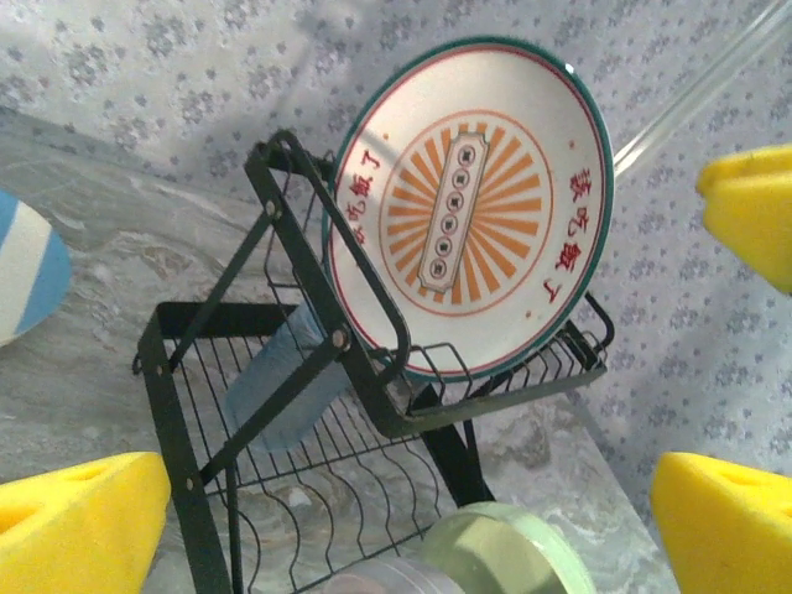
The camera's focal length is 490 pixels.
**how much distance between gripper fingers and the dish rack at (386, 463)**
17.6in

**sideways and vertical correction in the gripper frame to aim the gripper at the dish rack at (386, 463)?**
left 0.8in, down 12.2in

